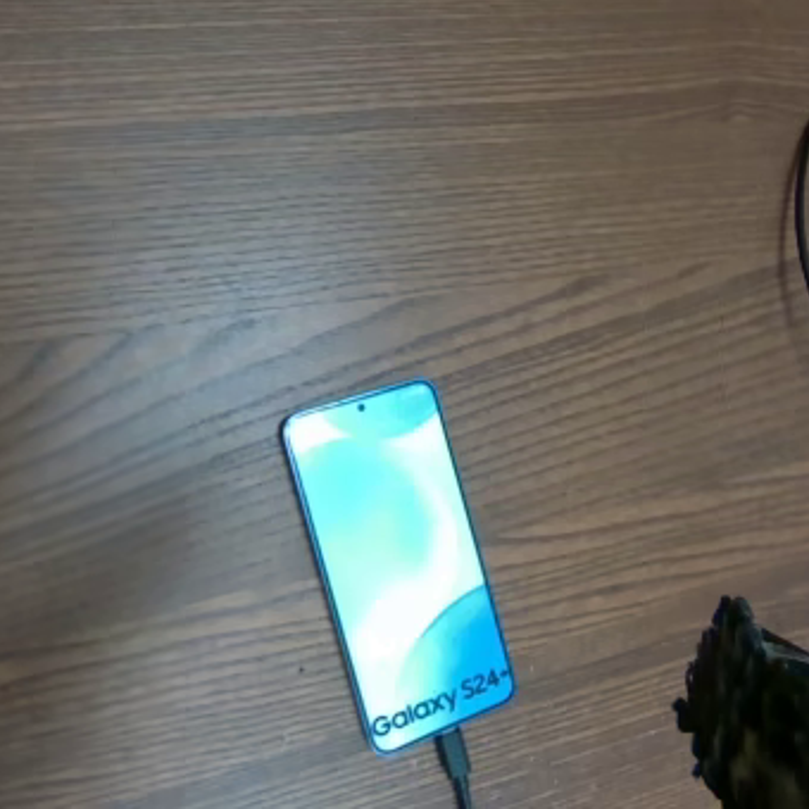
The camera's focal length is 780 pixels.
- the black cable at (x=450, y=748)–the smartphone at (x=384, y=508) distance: 117 millimetres
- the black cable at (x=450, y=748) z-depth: 357 millimetres
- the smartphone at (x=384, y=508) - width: 74 millimetres
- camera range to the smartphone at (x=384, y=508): 352 millimetres
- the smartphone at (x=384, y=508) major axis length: 157 millimetres
